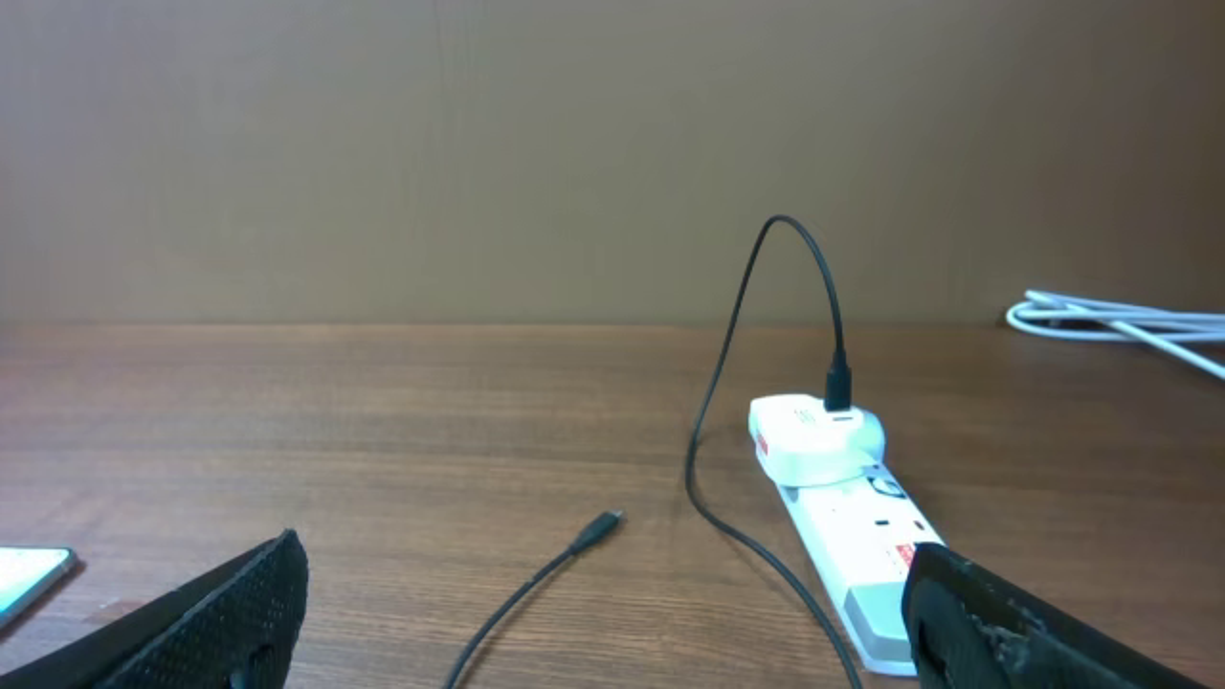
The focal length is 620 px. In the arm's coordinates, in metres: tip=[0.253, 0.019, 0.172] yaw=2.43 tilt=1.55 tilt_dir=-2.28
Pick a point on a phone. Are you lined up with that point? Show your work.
Phone: at (35, 567)
Where the gripper would land if lowered vertically: below the image
Offset right in the image ≈ -0.331 m
Offset up in the image ≈ 0.185 m
Image right, in the arm's axes = (cos(yaw), sin(yaw)) = (cos(2.43), sin(2.43)) = (-0.757, 0.653)
Image up, in the arm's axes = (-sin(yaw), cos(yaw)) = (-0.653, -0.757)
Move = offset right × image right + offset up × image up = -0.331 × (-0.757, 0.653) + 0.185 × (-0.653, -0.757) = (0.130, -0.356) m
Target = tip + move = (0.253, 0.019) + (0.130, -0.356) = (0.383, -0.337) m
Distance to move = √(0.130² + (-0.356)²) = 0.379 m
Lined up (within 0.02 m)? 0.379 ≥ 0.02, so no
